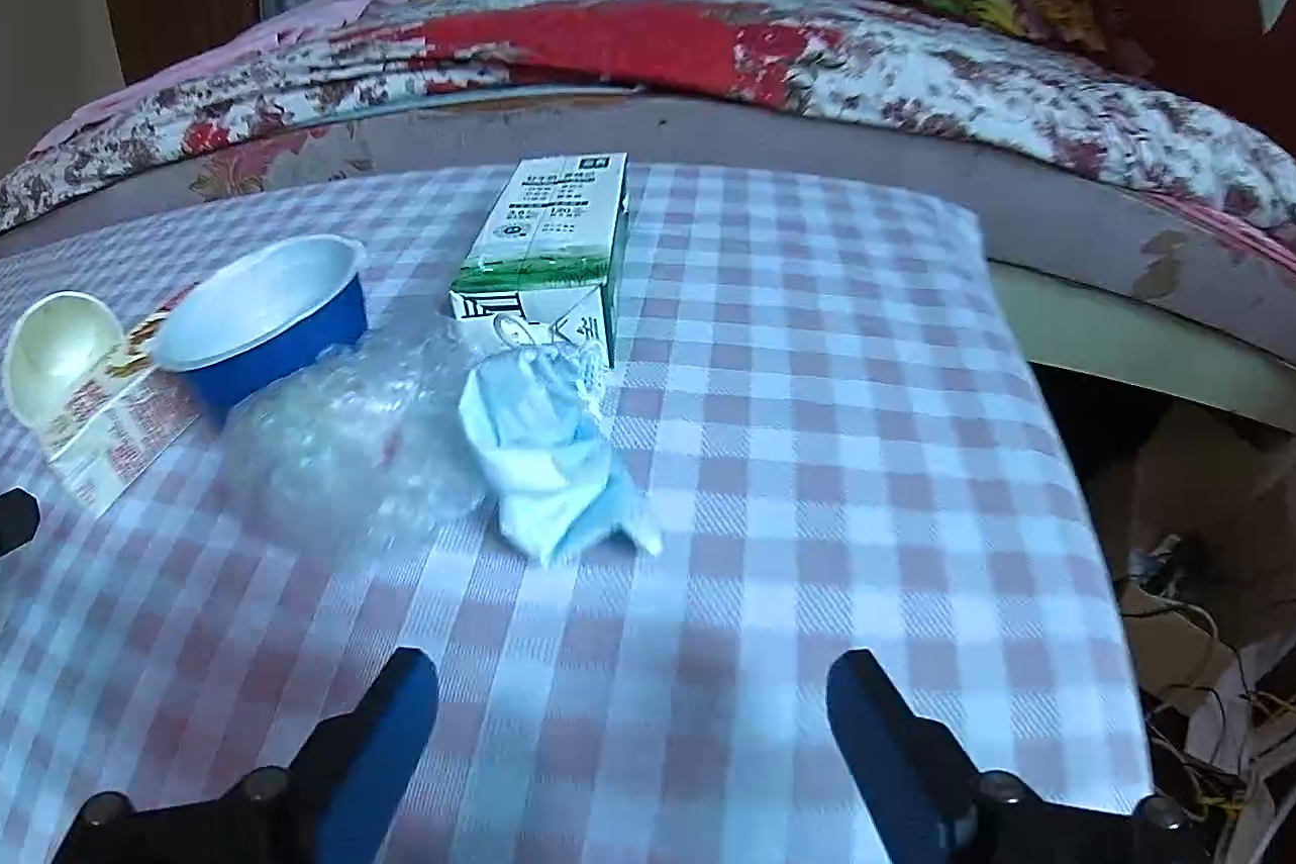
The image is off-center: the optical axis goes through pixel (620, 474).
Operator: What would the coordinates of the plastic wad be in the camera's reference frame (x right, y down, z forward), in centimeters?
Robot: (-6.8, -1.5, 14.8)
Operator: Where in 3D space is the crumpled blue face mask, relative to the camera? Use the camera axes x right, y down, z forward and give the answer in centimeters.
Robot: (-1.9, -1.0, 15.3)
